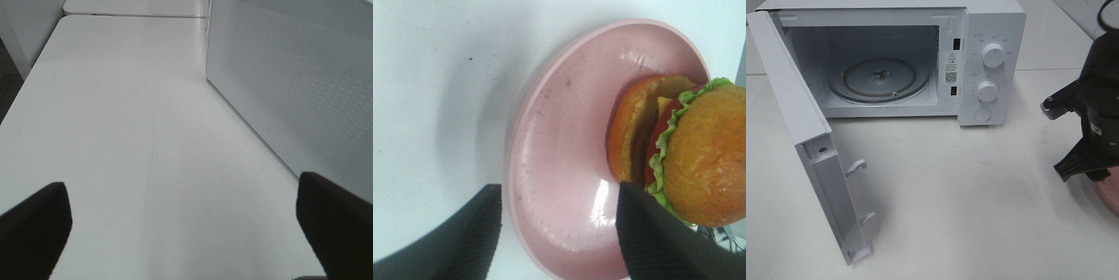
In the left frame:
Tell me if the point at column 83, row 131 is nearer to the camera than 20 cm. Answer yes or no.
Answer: no
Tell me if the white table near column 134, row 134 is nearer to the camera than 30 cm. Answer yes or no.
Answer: no
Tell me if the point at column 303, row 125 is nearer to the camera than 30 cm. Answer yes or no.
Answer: no
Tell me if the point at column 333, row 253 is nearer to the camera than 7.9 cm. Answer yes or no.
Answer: no
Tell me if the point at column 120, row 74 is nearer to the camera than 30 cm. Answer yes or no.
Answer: no
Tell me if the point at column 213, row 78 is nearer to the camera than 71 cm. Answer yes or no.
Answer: yes
